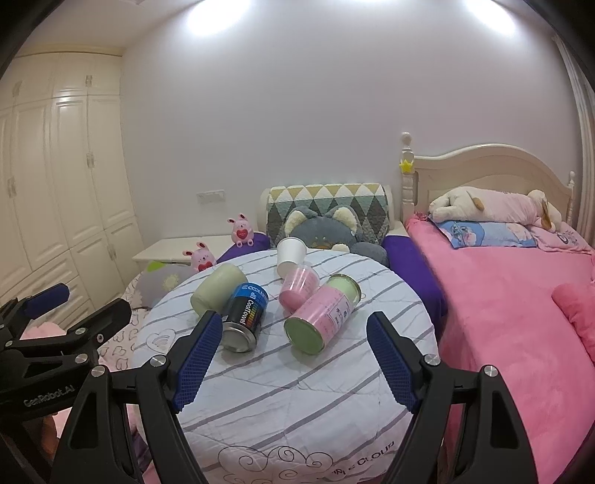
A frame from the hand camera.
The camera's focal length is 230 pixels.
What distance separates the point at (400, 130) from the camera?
105.3 centimetres.

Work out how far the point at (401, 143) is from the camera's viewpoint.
108.4 centimetres.

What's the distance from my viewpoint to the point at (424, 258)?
86.5 centimetres.

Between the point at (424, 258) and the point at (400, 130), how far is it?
74.0 centimetres.

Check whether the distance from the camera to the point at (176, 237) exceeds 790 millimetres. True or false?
True.

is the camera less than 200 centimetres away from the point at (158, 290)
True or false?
True.

